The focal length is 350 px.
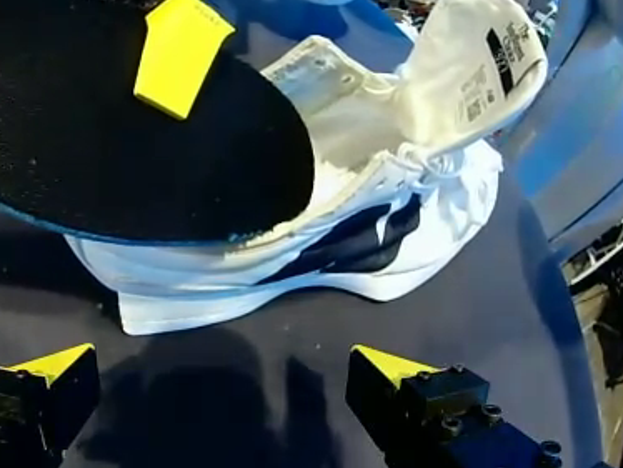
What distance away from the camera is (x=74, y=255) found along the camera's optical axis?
0.591 ft

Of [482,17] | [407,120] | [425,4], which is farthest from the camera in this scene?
[425,4]

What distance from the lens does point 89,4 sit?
7.7 centimetres

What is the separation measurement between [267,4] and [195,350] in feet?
1.34

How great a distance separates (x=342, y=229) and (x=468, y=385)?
0.10 metres

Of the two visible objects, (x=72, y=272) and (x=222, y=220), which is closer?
(x=222, y=220)

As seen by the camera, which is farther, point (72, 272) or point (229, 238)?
point (72, 272)

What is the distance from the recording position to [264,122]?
0.14 meters

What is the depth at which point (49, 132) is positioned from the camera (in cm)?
6.8

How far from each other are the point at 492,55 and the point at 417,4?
9.141ft

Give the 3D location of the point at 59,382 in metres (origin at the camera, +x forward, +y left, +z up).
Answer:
(0.066, 0.061, -0.039)

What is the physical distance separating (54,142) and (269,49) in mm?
307

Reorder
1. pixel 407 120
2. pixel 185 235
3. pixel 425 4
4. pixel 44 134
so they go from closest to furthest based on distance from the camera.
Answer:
pixel 44 134 → pixel 185 235 → pixel 407 120 → pixel 425 4

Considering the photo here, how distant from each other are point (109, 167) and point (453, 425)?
0.11m

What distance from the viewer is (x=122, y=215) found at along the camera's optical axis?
82mm

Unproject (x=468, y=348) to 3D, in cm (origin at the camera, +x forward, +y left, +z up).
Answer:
(23.0, -11.8, -8.2)

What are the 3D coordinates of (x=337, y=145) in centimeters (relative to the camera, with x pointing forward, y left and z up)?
(20.5, -1.7, 5.2)

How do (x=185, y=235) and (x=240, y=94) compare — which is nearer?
(x=185, y=235)

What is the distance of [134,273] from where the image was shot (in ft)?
0.43

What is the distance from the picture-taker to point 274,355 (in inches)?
7.55

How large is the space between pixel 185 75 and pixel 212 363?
14.7cm

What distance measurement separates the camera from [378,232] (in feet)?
0.57

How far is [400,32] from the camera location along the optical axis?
42.7cm
